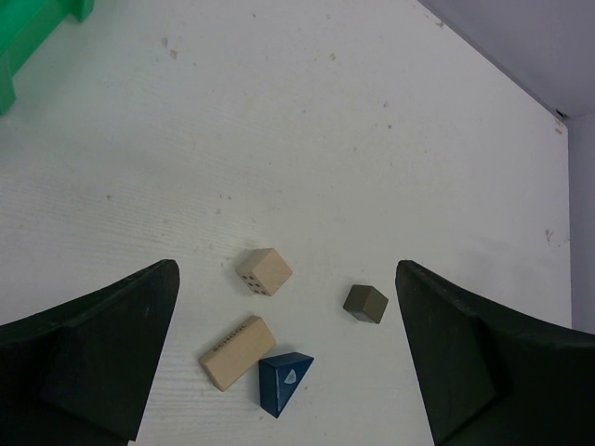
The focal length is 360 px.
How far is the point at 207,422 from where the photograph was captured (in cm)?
28.9

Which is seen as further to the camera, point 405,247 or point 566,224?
point 566,224

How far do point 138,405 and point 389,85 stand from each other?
0.443 metres

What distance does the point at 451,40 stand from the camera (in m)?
0.548

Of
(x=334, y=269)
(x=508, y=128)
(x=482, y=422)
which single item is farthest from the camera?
(x=508, y=128)

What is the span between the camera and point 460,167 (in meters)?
0.528

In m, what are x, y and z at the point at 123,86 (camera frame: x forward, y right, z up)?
(0.277, -0.139, 0.107)

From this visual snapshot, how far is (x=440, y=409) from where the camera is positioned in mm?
105

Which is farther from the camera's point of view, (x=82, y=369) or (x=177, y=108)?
(x=177, y=108)

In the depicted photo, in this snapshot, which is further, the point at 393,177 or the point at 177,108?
the point at 393,177

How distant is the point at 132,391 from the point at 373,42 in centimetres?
45.8

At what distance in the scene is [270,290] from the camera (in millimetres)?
300

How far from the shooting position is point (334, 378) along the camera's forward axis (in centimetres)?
36.4

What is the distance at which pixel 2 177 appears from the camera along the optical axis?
0.231 meters

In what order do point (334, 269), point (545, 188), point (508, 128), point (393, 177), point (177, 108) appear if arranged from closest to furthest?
point (177, 108), point (334, 269), point (393, 177), point (508, 128), point (545, 188)

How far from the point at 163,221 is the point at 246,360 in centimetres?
13.2

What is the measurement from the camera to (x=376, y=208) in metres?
0.420

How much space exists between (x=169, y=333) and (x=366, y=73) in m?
0.356

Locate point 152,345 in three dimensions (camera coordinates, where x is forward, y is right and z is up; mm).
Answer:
(124, -52, -41)

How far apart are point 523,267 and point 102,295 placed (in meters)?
0.668

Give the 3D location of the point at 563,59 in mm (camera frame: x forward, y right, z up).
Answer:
(634, 461, 295)

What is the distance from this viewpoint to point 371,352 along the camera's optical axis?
1.296 feet

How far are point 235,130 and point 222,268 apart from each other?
0.124m
